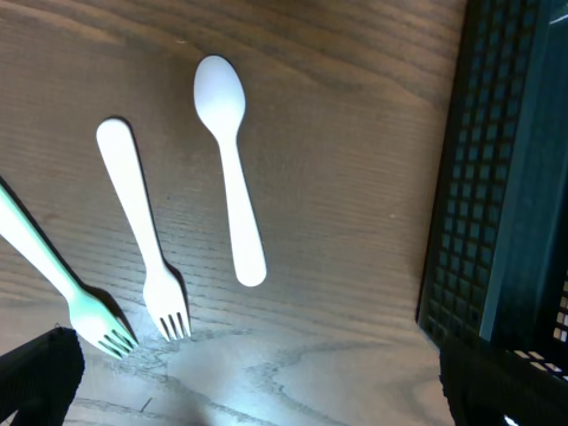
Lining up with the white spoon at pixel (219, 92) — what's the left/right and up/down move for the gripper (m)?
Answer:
Left 0.024 m / up 0.032 m
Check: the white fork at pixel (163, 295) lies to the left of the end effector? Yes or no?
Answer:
Yes
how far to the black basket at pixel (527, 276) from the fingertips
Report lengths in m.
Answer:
~0.297 m
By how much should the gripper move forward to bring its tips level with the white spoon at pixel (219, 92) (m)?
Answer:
~0.196 m
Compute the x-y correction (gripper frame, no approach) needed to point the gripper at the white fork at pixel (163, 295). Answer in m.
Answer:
Left 0.064 m / down 0.099 m
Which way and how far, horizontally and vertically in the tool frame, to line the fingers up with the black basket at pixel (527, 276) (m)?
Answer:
Right 0.214 m / down 0.104 m
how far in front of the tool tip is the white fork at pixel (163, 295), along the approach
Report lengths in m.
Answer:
~0.147 m
